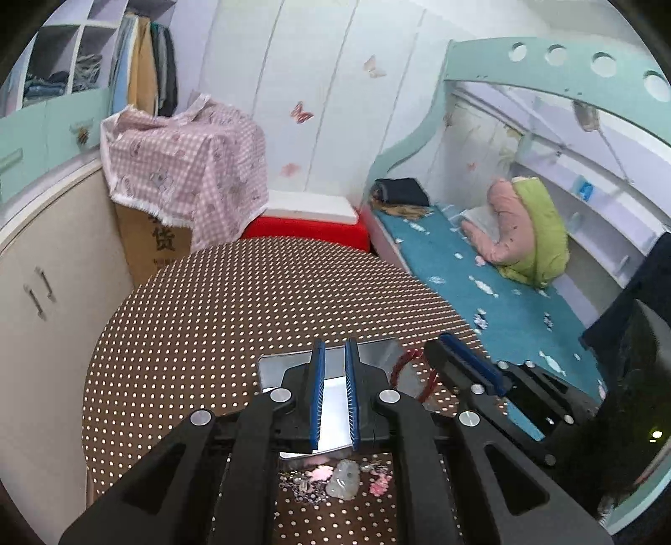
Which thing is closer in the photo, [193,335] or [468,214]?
[193,335]

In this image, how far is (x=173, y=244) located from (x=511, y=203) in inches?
67.15

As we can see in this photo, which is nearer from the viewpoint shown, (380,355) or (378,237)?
(380,355)

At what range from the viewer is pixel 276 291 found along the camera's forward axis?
1.234 feet

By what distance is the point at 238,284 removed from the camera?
1.220ft

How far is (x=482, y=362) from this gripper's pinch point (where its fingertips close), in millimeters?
91

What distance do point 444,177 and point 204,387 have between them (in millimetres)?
1876

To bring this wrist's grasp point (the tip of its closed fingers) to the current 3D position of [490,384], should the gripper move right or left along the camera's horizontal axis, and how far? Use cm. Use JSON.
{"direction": "right", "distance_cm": 8.9}

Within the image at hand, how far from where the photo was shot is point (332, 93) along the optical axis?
1204 mm

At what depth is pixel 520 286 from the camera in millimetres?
1205

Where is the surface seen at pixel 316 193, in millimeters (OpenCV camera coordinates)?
(-128, -567, 1613)

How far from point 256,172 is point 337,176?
1.869ft

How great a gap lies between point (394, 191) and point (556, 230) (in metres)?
1.018

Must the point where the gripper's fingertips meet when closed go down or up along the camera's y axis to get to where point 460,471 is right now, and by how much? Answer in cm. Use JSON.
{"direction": "down", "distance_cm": 1.7}

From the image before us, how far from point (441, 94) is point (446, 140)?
0.330 metres

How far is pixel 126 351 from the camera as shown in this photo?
0.233m

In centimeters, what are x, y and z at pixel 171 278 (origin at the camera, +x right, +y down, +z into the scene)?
(-25.5, -0.4, 34.4)

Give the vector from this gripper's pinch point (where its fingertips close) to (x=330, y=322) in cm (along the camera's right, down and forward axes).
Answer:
(-0.8, 2.2, 22.4)

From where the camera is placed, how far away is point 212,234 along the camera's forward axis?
79.5 cm

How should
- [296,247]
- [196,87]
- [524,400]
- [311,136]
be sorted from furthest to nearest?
[311,136], [196,87], [296,247], [524,400]

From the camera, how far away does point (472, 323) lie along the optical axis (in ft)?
2.865

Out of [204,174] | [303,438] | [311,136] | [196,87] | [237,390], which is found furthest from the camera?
[311,136]

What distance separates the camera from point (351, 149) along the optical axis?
145.8 centimetres

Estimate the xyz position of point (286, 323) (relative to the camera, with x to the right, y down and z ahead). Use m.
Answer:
(-0.067, 0.057, 0.336)

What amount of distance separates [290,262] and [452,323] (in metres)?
0.295

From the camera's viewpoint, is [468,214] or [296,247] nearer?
[296,247]

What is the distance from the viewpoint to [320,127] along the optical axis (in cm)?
133.8
